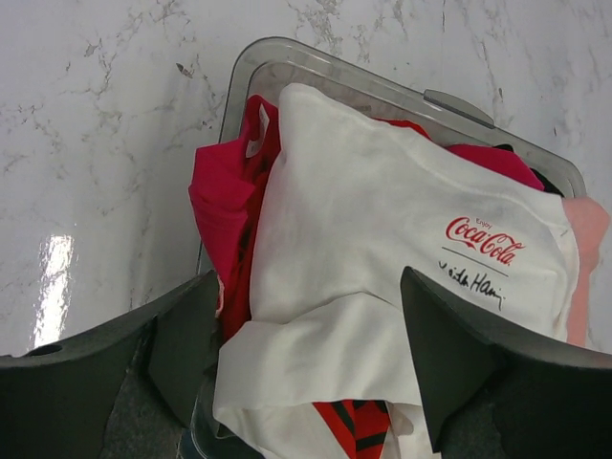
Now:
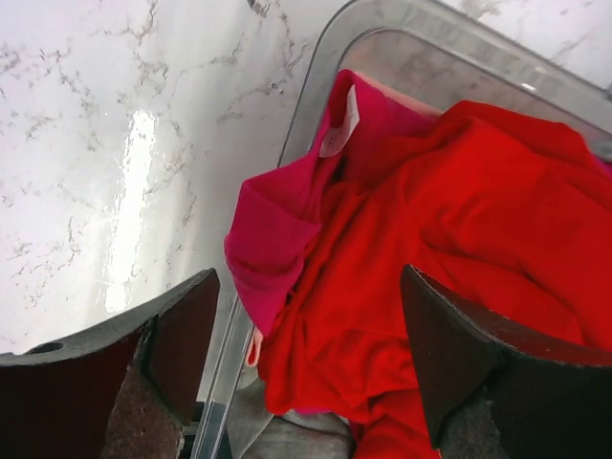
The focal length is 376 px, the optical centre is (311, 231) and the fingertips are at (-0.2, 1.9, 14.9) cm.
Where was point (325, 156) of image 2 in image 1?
[250, 156]
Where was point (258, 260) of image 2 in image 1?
[215, 198]
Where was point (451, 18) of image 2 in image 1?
[317, 55]
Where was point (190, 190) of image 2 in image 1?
[146, 206]
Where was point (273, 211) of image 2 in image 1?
[221, 170]
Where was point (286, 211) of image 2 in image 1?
[230, 173]
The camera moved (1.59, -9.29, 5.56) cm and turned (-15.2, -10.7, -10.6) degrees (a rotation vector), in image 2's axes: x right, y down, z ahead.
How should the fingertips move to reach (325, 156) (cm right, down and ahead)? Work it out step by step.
In image 1: (250, 156)
Lens distortion: small
Corrected for the turn = (250, 156) rotated by (15.2, 10.7, 10.6) degrees = (344, 41)
Disparity in y = 41 − 156 = -115 px
Pixels from centre = 41 − 231 = -190 px
Depth = (focal length × move down − pixels from centre × move ahead) ÷ disparity = (376 × (-9.29) − (-190) × 5.56) ÷ (-115) = (-3493.04 − (-1056.4)) ÷ (-115) = -2436.64 ÷ (-115) = 21.2 cm
Right of the camera = (x − centre x) × depth ÷ focal length = (325 − 311) × 21.2 ÷ 376 = 0.8 cm
Down from the camera = (y − centre y) × depth ÷ focal length = (156 − 231) × 21.2 ÷ 376 = -4.2 cm
Offset = (right, down, depth) − fingertips = (0.8, -4.2, 21.2) − (-0.2, 1.9, 14.9) = (1.0, -6.1, 6.3) cm
Would the fingertips close on that exact spot? no
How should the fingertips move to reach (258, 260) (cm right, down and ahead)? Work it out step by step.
In image 1: (215, 198)
Lens distortion: small
Corrected for the turn = (215, 198) rotated by (15.2, 10.7, 10.6) degrees = (301, 84)
Disparity in y = 84 − 260 = -176 px
Pixels from centre = 84 − 231 = -147 px
Depth = (focal length × move down − pixels from centre × move ahead) ÷ disparity = (376 × (-9.29) − (-147) × 5.56) ÷ (-176) = (-3493.04 − (-817.32)) ÷ (-176) = -2675.72 ÷ (-176) = 15.2 cm
Right of the camera = (x − centre x) × depth ÷ focal length = (258 − 311) × 15.2 ÷ 376 = -2.1 cm
Down from the camera = (y − centre y) × depth ÷ focal length = (260 − 231) × 15.2 ÷ 376 = 1.2 cm
Offset = (right, down, depth) − fingertips = (-2.1, 1.2, 15.2) − (-0.2, 1.9, 14.9) = (-1.9, -0.7, 0.3) cm
Would the fingertips close on that exact spot? maybe
